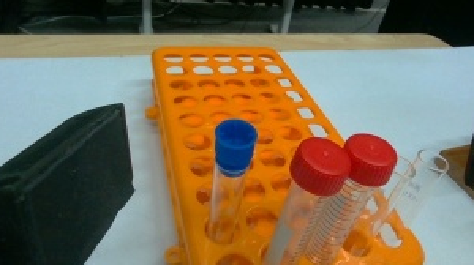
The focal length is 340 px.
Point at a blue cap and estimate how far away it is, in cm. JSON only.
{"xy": [234, 131], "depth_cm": 13.7}
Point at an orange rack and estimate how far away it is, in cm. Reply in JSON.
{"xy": [215, 84], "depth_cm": 29.0}
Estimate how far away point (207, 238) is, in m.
0.169
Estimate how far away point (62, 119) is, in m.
0.287
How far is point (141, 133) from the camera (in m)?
0.292
